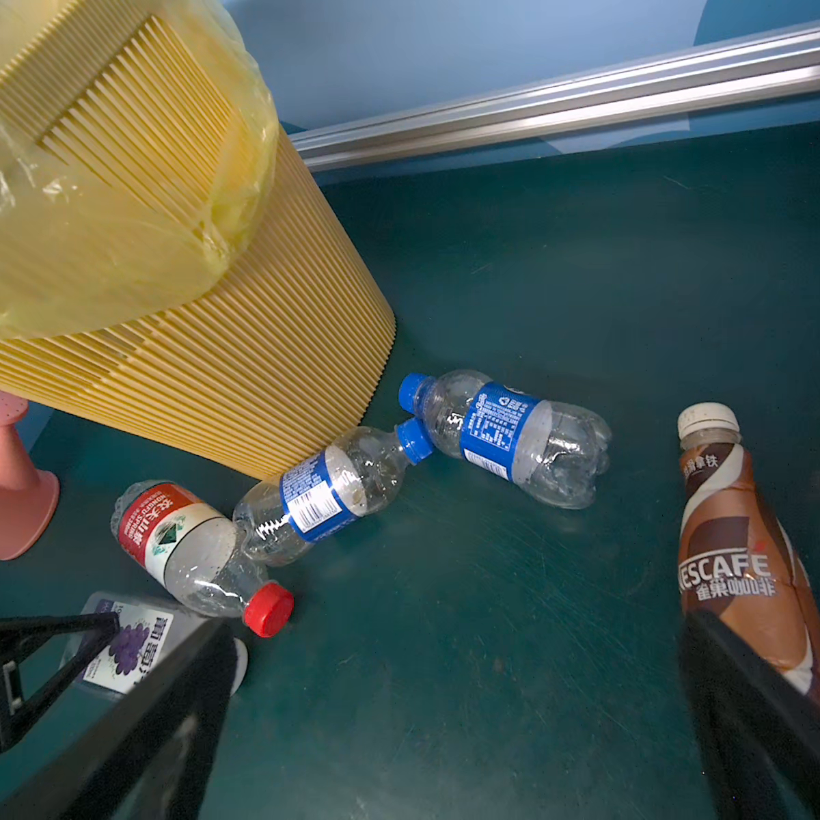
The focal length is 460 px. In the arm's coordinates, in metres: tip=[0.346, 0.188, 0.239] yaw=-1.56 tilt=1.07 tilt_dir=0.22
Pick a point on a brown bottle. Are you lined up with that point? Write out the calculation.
Brown bottle: pixel (745, 579)
Going straight down, the gripper lands at: (577, 671)
Error right in the picture ~ 0.089 m
Error up in the picture ~ 0.031 m
Picture right, in the arm's axes = (cos(yaw), sin(yaw)) = (cos(-1.56), sin(-1.56)) = (0.011, -1.000)
Picture up, in the arm's axes = (-sin(yaw), cos(yaw)) = (1.000, 0.011)
Move = error right * picture right + error up * picture up = 0.089 * (0.011, -1.000) + 0.031 * (1.000, 0.011) = (0.032, -0.089) m
Goal = tip + move = (0.346, 0.188) + (0.032, -0.089) = (0.378, 0.099) m
Length of the move = sqrt(0.032**2 + (-0.089)**2) = 0.095 m
Lined up (within 0.02 m)? 0.095 >= 0.02, so no
